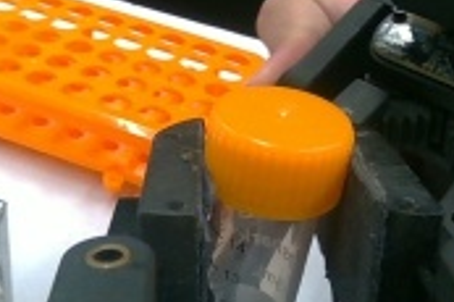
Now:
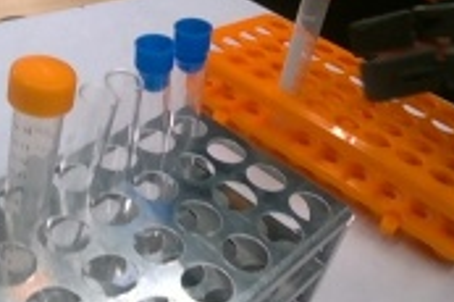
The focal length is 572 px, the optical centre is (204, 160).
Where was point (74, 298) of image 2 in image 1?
out of view
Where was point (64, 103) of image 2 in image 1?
out of view
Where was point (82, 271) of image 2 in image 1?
out of view
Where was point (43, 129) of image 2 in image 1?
out of view
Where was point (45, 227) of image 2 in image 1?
out of view
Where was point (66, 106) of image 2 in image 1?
out of view
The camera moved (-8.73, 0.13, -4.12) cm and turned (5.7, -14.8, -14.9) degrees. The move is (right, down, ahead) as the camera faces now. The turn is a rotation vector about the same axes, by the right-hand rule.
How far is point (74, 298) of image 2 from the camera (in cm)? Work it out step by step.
In image 1: out of view, so can't triangulate
Depth ≈ 18.0 cm
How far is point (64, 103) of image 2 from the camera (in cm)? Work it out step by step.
In image 1: out of view, so can't triangulate
Depth ≈ 18.0 cm
